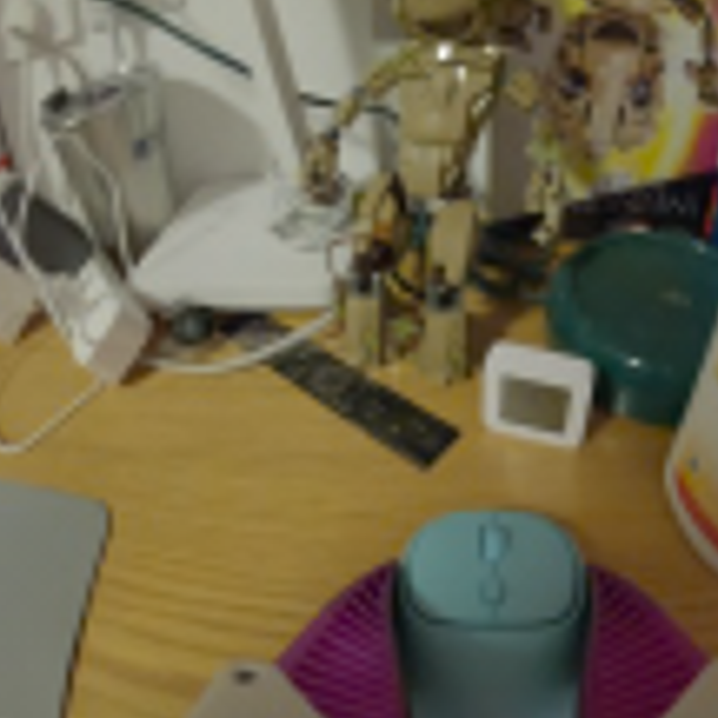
range to pixel 388,176: 26.1 cm
range to pixel 249,501: 24.0 cm
range to pixel 236,694: 9.9 cm
range to pixel 89,648: 19.4 cm
range to pixel 189,255: 34.9 cm
range to pixel 182,561: 22.2 cm
distance camera to pixel 49,694: 17.7 cm
